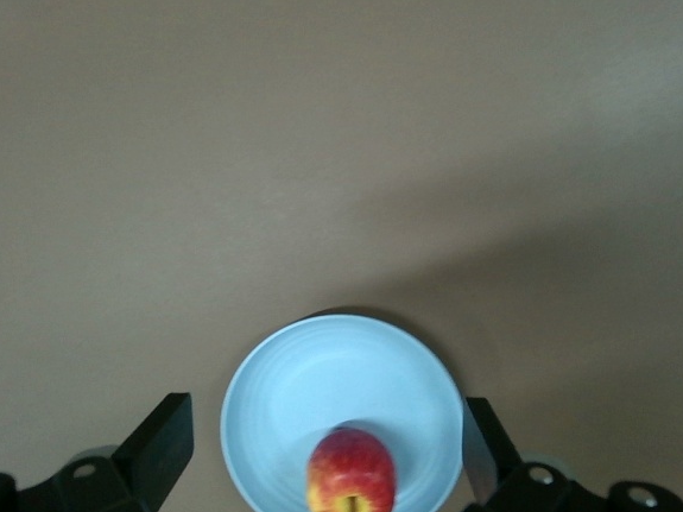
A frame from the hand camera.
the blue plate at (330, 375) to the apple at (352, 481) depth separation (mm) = 51
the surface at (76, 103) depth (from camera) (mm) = 396
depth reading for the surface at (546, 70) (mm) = 356
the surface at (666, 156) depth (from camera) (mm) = 354
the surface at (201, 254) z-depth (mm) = 399
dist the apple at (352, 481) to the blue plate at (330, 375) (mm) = 84
